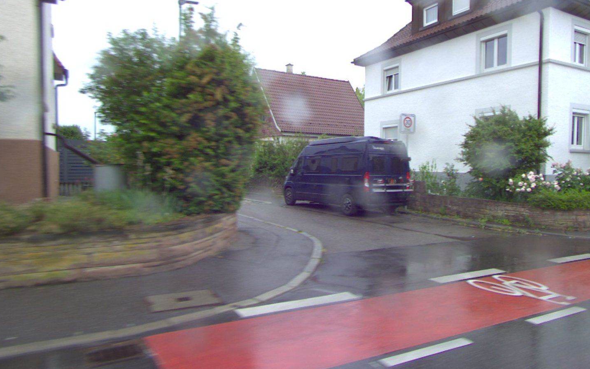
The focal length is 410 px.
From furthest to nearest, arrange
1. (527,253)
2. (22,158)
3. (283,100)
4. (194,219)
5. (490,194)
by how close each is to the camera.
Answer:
(283,100)
(490,194)
(527,253)
(22,158)
(194,219)

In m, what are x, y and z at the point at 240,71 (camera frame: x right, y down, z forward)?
(-0.93, -1.86, 6.92)

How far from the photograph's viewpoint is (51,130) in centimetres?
707

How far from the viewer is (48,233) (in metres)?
4.93

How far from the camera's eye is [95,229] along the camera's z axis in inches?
203

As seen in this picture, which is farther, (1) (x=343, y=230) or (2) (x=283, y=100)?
(2) (x=283, y=100)

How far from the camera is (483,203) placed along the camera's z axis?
1224 cm

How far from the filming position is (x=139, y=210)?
6.36 metres

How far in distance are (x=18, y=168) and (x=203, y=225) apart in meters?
3.16

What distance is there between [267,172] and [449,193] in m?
13.0

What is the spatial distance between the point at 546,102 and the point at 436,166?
5.13m

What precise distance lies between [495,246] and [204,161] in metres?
9.83

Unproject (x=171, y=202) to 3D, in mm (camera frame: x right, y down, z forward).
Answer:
(-2050, 289, 6830)

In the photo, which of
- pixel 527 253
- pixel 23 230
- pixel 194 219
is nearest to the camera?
pixel 23 230

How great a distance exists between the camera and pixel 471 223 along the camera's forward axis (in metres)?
12.0

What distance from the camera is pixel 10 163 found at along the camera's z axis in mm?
6682

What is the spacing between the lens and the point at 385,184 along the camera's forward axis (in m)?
13.3

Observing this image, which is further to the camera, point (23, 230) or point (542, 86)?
point (542, 86)

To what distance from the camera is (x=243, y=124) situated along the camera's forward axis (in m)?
7.27

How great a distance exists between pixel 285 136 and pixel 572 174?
20.1 meters

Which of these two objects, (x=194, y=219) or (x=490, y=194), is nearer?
(x=194, y=219)

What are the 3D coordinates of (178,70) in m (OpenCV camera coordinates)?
(-1.92, -1.81, 6.73)

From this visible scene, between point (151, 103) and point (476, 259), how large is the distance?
35.7ft
